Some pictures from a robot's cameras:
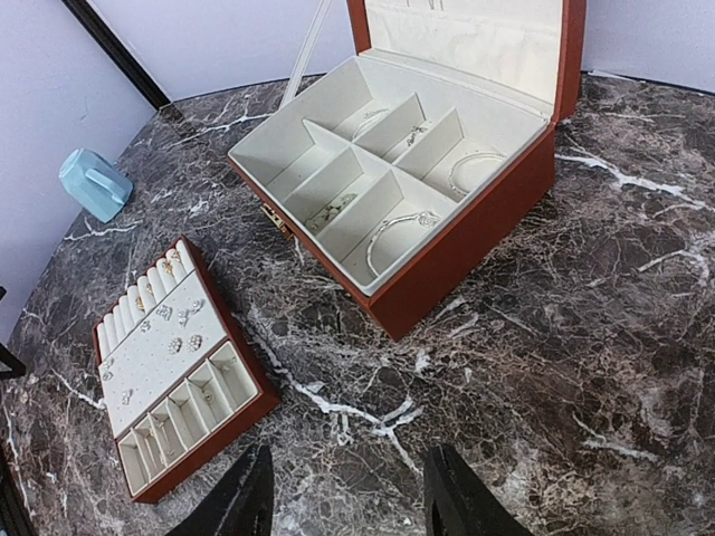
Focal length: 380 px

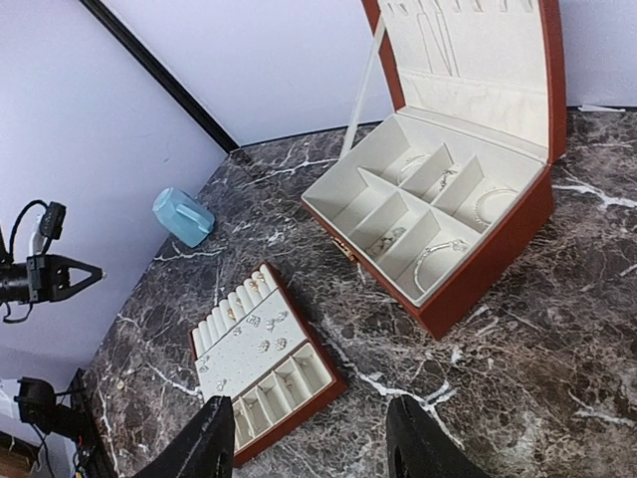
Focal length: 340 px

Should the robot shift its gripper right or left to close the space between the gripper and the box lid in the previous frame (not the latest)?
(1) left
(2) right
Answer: 2
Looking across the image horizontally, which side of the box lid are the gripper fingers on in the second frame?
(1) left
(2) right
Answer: 1
